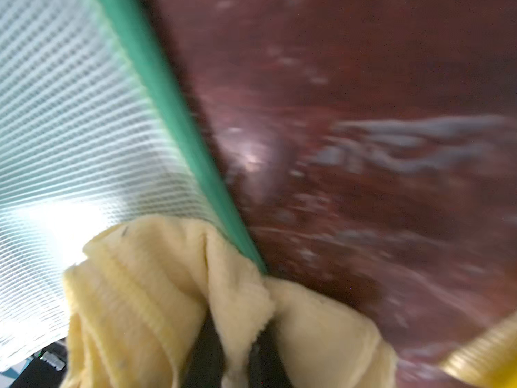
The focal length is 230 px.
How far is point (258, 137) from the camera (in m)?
0.07
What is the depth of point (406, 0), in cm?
4.2
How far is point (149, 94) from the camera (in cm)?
6.4
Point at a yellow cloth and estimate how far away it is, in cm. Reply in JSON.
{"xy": [160, 269], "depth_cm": 7.9}
